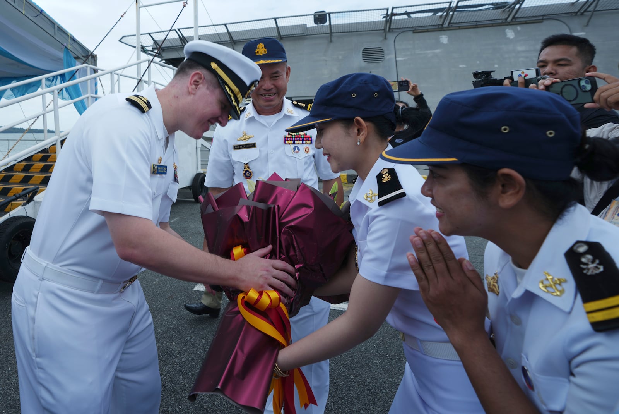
Work out which of the video camera @ column 496, row 82 and the smartphone @ column 575, row 89 is closer to the camera. Answer in JSON.
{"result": "smartphone"}
So how far away from us is point column 277, row 351 in this picture? Answer in metres. Round it. Answer in JSON.
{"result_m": 1.0}
If I'm looking through this camera, how far away is point column 243, row 140? Answer in metres. Round it. Answer in JSON.
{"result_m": 2.0}
